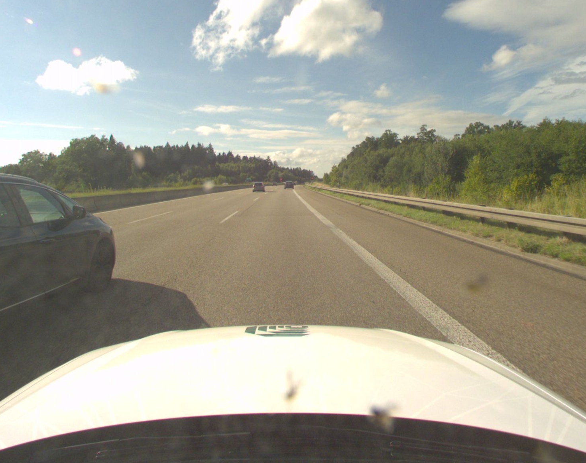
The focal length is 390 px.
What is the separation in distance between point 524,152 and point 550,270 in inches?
1989

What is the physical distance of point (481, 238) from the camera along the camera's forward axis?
10.4m

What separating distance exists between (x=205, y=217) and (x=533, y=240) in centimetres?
1203

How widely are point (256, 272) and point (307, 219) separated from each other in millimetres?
8740

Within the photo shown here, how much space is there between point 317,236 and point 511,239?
465 centimetres

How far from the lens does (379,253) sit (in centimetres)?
834

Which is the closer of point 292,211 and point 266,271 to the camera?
point 266,271

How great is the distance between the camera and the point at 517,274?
649cm

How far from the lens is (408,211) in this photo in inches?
649

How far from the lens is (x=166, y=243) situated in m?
9.83

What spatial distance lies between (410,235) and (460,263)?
12.0 ft

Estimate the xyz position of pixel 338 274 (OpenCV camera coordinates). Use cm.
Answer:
(71, 67, 641)

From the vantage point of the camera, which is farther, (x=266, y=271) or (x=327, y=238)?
(x=327, y=238)

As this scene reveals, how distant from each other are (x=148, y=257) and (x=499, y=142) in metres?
63.2

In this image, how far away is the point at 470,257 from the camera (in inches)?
311

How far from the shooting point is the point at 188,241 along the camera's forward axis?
989cm

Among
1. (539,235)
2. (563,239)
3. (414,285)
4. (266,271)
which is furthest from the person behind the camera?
(539,235)

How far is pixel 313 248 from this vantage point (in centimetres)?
894

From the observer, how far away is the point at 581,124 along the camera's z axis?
54.4 meters

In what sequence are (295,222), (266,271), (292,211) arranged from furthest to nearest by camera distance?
(292,211) > (295,222) > (266,271)

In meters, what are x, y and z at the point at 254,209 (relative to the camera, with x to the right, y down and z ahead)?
(-2.14, -1.21, 21.22)

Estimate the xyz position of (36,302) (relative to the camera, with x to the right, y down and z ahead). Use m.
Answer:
(-2.60, 0.69, 3.88)

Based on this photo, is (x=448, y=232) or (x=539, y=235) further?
(x=448, y=232)
